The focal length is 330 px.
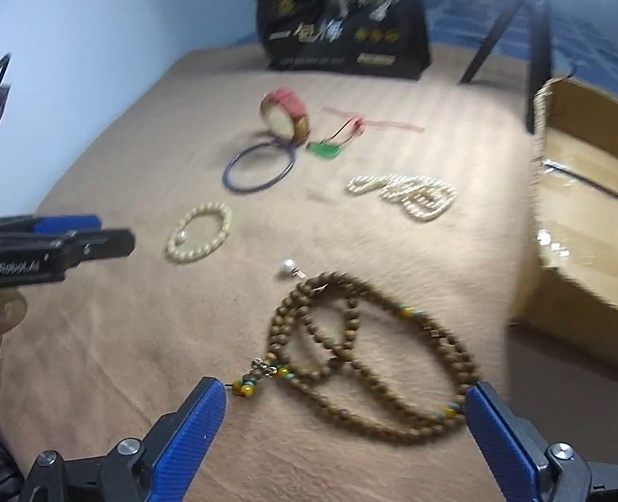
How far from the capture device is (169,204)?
0.298 metres

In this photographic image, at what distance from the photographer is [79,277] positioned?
0.912 ft

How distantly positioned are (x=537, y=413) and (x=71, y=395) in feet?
1.112

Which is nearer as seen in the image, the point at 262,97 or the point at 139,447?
the point at 139,447

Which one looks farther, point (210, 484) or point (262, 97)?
point (262, 97)

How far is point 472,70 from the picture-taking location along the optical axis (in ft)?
1.069

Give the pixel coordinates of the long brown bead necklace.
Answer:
(366, 351)

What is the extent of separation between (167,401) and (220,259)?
4.32 inches

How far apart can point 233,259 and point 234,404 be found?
0.342ft

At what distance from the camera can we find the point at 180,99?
1.537 feet

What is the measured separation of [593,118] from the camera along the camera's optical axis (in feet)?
0.704

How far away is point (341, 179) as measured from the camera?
0.859 ft

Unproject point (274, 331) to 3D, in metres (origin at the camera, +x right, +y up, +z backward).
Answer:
(-0.021, -0.048, -0.190)

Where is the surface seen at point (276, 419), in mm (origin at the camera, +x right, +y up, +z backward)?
(-19, -92, -162)

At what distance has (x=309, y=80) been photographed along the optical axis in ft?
1.308

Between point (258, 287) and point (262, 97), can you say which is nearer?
point (258, 287)

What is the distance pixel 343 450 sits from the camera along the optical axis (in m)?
0.145

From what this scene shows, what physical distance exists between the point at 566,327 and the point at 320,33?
43.8cm
